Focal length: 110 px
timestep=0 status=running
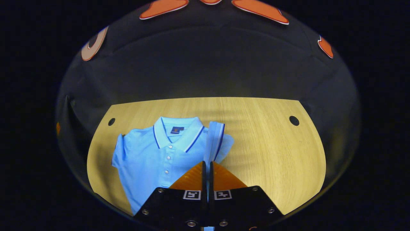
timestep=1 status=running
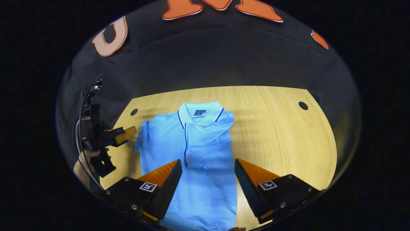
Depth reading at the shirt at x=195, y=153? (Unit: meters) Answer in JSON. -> {"answer_m": 0.262}
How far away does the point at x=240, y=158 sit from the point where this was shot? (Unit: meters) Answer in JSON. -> {"answer_m": 0.245}
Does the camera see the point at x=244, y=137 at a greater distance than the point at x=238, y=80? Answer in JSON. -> {"answer": false}
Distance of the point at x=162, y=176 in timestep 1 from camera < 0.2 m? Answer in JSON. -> {"answer": true}
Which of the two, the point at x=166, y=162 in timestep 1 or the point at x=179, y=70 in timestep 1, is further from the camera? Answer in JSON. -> {"answer": "point at x=179, y=70 in timestep 1"}
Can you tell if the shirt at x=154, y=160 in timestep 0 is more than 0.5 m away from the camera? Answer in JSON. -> {"answer": false}
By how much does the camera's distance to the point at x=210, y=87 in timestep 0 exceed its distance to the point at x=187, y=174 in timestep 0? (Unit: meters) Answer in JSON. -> {"answer_m": 0.268}
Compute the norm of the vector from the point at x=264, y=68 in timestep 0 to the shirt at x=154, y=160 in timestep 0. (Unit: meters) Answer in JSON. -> {"answer_m": 0.461}
